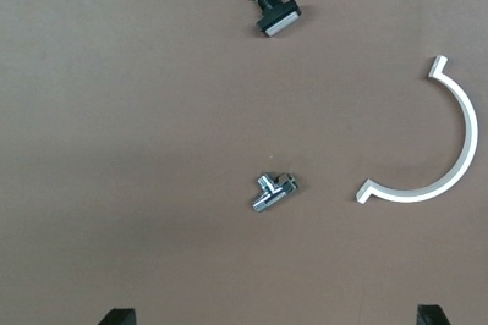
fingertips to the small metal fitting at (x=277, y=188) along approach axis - 39.4 centimeters
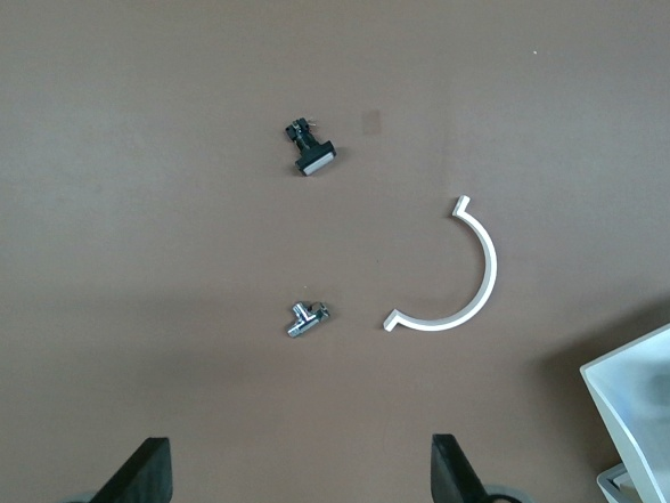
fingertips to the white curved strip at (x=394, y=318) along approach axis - 39.9 centimeters
